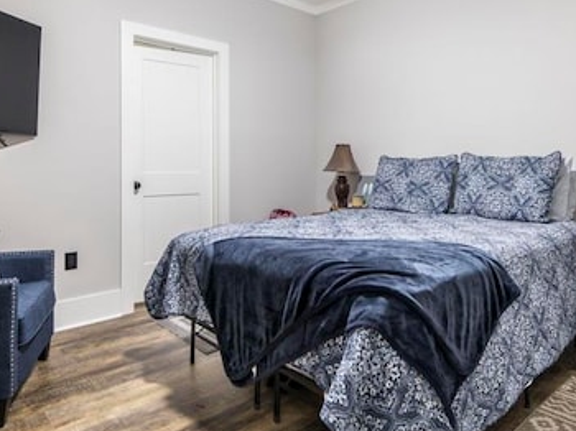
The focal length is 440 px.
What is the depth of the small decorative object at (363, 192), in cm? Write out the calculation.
Opposite edges: (367, 175), (357, 208)
Real size ~ 30.1 cm
Apparent size = sqrt((367 - 357)**2 + (208 - 175)**2) = 34 px
Distance = focal length * real size / apparent size = 440 * 30.1 / 34 = 389.5 cm
